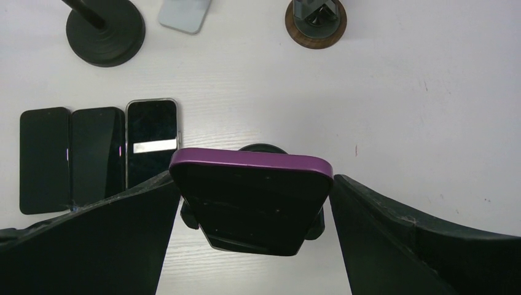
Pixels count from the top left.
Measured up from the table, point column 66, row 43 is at 0.0 cm.
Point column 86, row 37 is 1.6 cm above the table.
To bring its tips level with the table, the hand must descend 22.8 cm.
